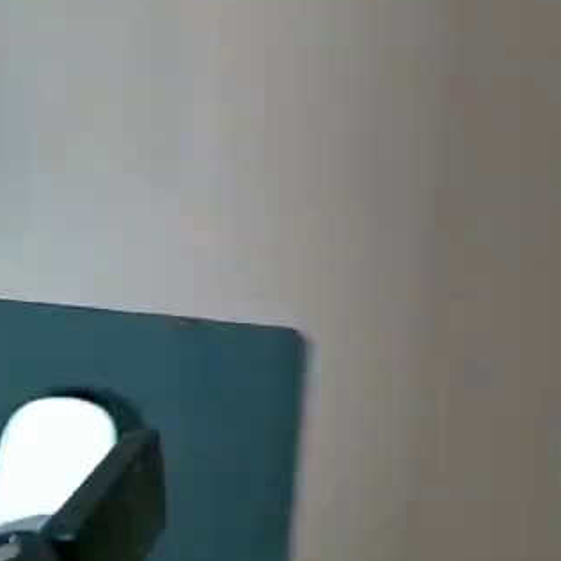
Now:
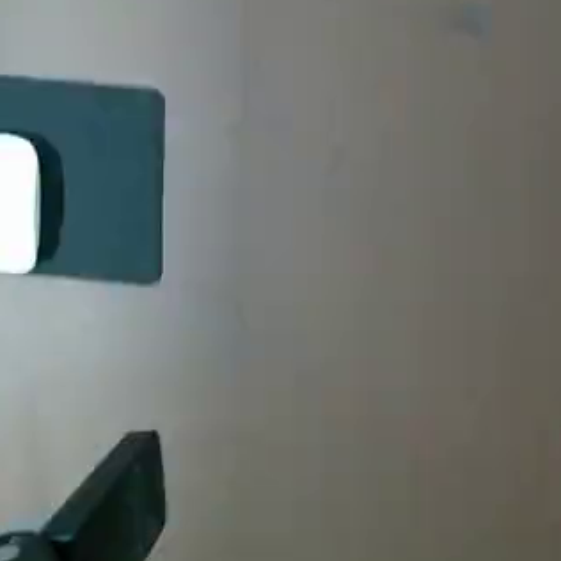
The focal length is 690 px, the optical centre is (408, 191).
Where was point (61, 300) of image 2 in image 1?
out of view
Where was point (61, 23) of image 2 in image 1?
[165, 234]
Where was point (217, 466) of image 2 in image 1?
out of view
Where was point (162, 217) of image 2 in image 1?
[293, 513]
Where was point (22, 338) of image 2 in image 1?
out of view
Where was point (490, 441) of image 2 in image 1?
out of view
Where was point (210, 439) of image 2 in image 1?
out of view
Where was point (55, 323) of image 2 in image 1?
out of view
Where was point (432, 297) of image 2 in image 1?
out of view
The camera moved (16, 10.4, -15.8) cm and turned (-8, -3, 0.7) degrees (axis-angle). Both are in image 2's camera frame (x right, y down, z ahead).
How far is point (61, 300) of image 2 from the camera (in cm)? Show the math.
In image 1: out of view, so can't triangulate
Estimated depth ≈ 57.9 cm
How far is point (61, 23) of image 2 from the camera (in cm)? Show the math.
In image 1: (165, 234)
Lens distortion: small
Without the rotation = (165, 234) rotated by (8, 3, -0.7) degrees = (205, 140)
Disparity in x = 205 − 61 = 144 px
Pixels from centre = 205 − 408 = -203 px
Depth = (focal length × move right − pixels from centre × move ahead) ÷ disparity = (690 × 16 − (-203) × (-15.8)) ÷ 144 = (11040 − 3207.4) ÷ 144 = 7832.6 ÷ 144 = 54.4 cm
